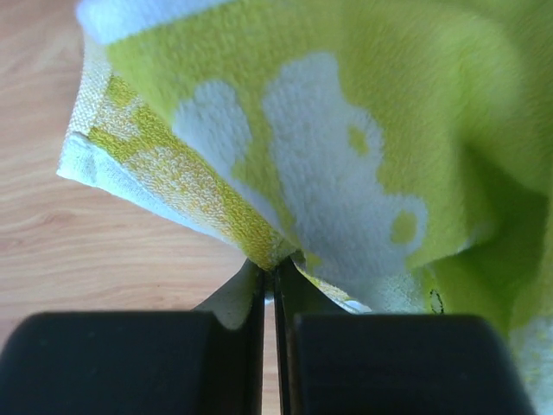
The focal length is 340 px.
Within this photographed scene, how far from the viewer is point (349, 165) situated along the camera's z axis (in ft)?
0.330

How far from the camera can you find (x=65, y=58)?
106 mm

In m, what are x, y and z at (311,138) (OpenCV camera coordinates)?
(0.011, -0.019, 0.097)

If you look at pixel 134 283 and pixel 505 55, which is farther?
pixel 134 283

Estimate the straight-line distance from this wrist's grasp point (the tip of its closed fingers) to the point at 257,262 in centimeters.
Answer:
3.3

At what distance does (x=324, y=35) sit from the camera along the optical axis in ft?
0.270

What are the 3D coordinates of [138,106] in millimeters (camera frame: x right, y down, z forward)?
(-43, -32, 107)

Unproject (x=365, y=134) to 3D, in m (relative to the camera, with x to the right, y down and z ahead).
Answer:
(0.027, -0.021, 0.096)

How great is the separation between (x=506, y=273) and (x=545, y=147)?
0.126 feet

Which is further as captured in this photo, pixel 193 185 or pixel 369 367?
pixel 193 185

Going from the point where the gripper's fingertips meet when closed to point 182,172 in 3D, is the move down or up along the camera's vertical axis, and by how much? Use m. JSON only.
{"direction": "up", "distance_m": 0.032}

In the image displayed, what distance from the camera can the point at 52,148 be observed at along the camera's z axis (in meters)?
0.133

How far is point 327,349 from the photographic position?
0.105ft

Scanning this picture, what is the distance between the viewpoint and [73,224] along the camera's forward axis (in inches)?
6.42

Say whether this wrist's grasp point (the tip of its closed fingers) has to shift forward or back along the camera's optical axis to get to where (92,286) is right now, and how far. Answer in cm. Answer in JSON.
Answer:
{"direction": "forward", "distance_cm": 5.1}

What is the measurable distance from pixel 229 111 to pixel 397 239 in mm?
68

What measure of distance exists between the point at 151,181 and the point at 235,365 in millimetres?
86

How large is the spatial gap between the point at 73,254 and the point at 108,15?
13.6 cm

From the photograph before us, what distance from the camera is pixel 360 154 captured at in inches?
3.90

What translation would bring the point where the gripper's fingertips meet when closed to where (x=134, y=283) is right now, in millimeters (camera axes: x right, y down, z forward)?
(-78, 24, 41)

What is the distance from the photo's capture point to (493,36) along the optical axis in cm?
8.0

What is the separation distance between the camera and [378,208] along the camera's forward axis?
0.106 m

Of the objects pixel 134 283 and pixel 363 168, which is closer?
pixel 363 168

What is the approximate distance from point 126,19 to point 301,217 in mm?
75

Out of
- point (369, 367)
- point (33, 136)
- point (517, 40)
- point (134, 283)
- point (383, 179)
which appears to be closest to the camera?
point (369, 367)

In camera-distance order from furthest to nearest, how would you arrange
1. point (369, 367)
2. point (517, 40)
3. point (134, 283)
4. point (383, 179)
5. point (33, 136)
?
point (134, 283) → point (33, 136) → point (383, 179) → point (517, 40) → point (369, 367)
